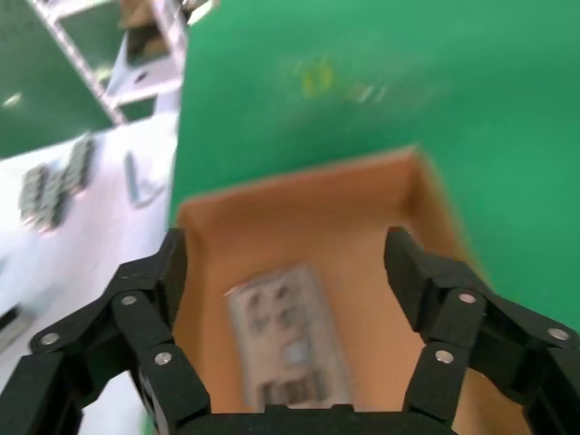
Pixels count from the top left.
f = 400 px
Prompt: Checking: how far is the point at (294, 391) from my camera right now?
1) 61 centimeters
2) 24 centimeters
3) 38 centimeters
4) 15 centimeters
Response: 2

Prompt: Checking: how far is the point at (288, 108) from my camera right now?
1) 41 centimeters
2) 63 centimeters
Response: 1

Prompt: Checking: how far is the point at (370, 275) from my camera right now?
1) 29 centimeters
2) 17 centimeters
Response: 1

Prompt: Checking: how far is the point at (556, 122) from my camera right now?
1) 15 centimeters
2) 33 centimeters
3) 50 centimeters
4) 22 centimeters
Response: 2

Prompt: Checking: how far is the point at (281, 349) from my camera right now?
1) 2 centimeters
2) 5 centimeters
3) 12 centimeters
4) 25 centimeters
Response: 4

